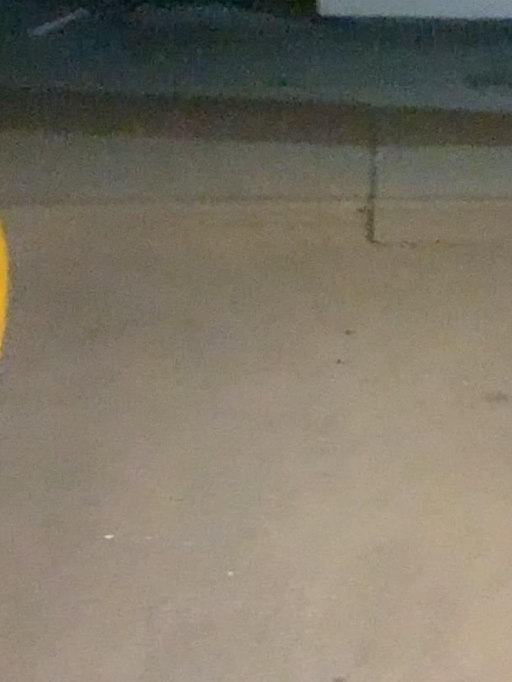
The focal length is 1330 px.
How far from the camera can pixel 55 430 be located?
3.66 metres

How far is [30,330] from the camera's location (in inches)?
174

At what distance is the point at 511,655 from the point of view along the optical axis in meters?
2.57

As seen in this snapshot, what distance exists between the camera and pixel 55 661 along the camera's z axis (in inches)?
104

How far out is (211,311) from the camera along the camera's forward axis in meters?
4.58

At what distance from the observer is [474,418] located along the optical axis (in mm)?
3635

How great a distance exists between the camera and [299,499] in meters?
3.23

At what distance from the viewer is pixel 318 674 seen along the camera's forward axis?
8.37 feet

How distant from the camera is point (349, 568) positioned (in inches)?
115
